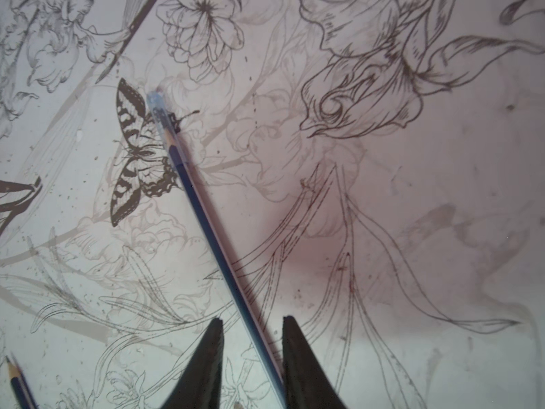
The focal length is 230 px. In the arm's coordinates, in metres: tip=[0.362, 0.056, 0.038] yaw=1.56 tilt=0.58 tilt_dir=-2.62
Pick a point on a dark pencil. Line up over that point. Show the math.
Dark pencil: pixel (24, 394)
Spot straight below the gripper: (270, 302)
Gap right in the image ≈ -0.207 m
Gap up in the image ≈ -0.095 m
Image right, in the arm's axes = (cos(yaw), sin(yaw)) = (cos(1.56), sin(1.56)) = (0.011, 1.000)
Image up, in the arm's axes = (-sin(yaw), cos(yaw)) = (-1.000, 0.011)
Move = gap right × image right + gap up × image up = -0.207 × (0.011, 1.000) + (-0.095) × (-1.000, 0.011) = (0.093, -0.208) m
Goal = tip + move = (0.362, 0.056) + (0.093, -0.208) = (0.455, -0.152) m
Length of the move = √(0.093² + (-0.208)²) = 0.228 m
Lined up before moving (within 0.02 m)? 0.228 ≥ 0.02, so no
